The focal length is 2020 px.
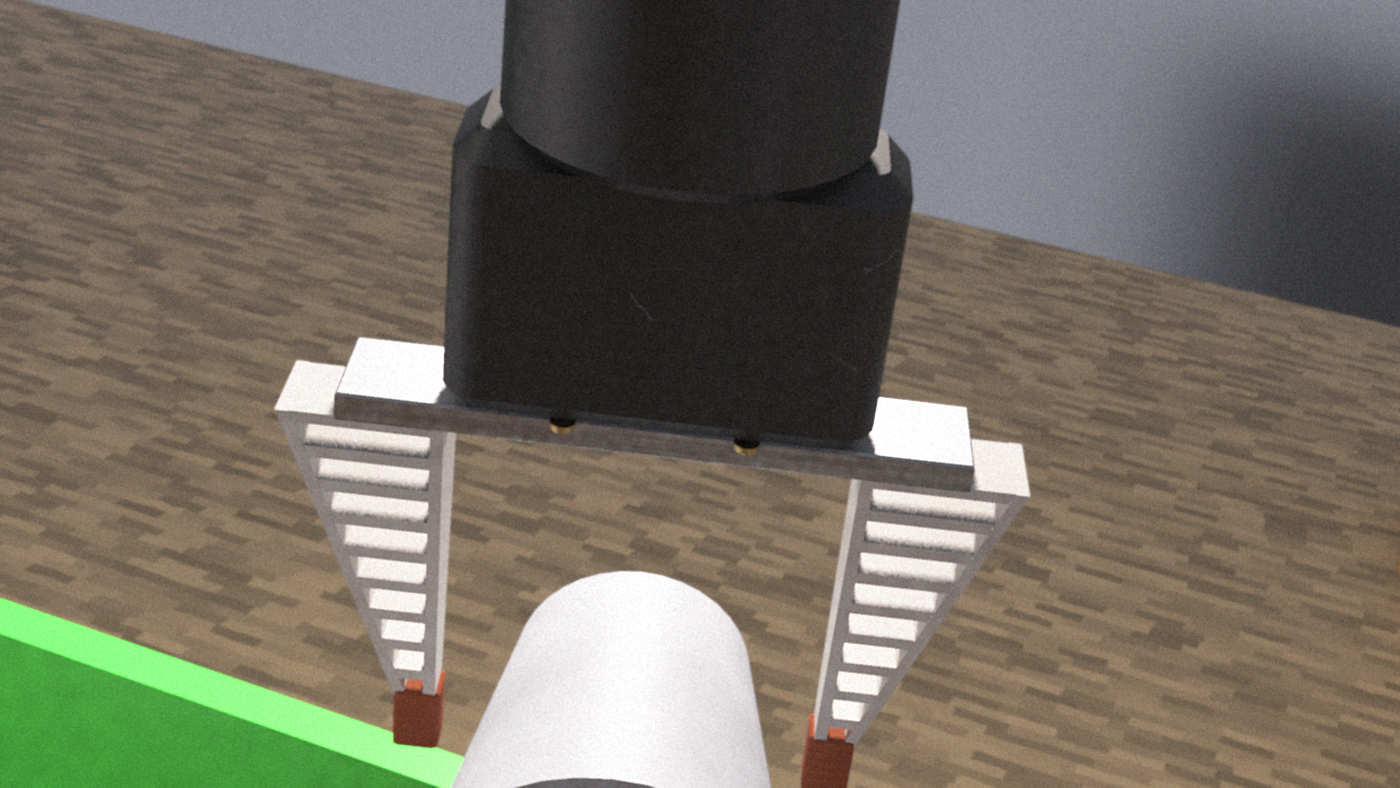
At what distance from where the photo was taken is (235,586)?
2.901m

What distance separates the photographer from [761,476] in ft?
11.256

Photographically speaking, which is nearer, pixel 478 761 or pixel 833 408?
pixel 833 408

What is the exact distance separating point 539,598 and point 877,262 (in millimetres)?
2660

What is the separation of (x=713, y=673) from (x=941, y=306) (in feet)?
12.754

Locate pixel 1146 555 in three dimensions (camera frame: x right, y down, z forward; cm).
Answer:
(73.7, 26.7, 333.7)

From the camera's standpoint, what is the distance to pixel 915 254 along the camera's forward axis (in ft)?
14.927

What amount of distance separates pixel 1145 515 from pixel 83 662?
2.897 metres

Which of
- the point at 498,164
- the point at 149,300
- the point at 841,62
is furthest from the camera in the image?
the point at 149,300

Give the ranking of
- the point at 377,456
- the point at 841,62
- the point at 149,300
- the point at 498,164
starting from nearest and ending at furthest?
the point at 841,62, the point at 498,164, the point at 377,456, the point at 149,300

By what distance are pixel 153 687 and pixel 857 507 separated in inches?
17.39

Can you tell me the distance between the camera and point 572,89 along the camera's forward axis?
0.321 metres

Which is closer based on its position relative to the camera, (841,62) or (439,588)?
(841,62)

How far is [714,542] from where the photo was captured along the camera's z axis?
3.197 meters

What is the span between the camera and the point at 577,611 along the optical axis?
0.438 meters

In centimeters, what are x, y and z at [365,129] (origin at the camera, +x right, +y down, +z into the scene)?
(-81.0, -64.0, 489.1)

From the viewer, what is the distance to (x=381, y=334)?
3.782 meters

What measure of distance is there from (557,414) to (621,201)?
0.152 feet

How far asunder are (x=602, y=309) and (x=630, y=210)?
2.0cm

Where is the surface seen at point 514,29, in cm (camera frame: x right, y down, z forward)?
(-3.0, -6.0, 33.1)

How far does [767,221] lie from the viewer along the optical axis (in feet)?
1.129

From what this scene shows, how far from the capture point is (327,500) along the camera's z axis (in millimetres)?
388

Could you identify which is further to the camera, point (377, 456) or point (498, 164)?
point (377, 456)
